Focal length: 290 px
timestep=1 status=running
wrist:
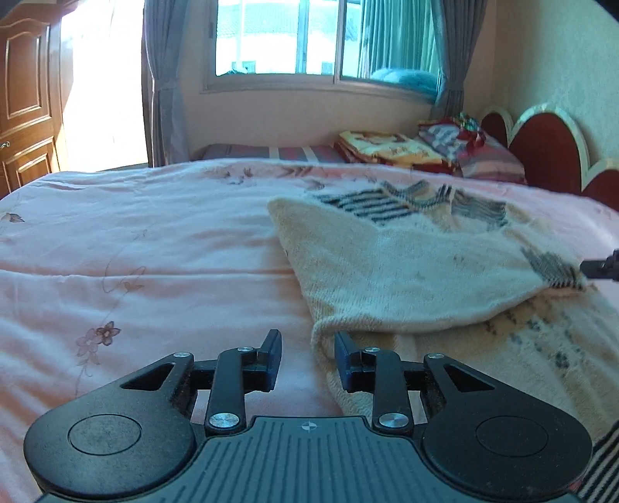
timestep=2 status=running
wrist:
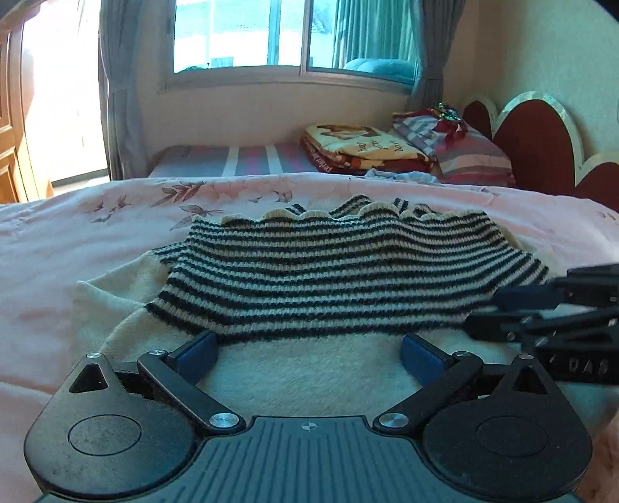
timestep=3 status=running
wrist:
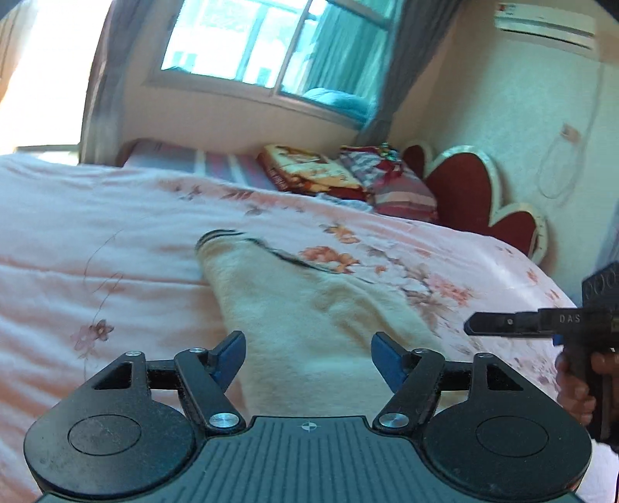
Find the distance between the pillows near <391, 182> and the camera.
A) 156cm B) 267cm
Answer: A
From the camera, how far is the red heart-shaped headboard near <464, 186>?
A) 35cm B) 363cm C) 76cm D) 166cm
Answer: D
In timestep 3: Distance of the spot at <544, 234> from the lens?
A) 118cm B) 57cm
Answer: A
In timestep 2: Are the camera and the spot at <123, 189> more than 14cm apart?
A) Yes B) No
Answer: A
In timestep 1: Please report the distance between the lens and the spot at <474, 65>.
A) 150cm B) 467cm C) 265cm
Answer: A
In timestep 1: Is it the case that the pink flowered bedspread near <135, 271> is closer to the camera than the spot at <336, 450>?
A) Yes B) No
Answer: B
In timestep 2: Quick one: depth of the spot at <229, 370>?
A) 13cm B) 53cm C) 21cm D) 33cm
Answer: A
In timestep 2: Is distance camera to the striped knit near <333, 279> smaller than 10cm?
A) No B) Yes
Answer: A
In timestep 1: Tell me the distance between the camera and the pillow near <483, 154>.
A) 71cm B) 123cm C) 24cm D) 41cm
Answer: B
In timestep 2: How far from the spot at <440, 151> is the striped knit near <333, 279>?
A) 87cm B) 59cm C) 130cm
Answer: C
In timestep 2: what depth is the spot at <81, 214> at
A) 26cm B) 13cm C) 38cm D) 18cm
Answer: A
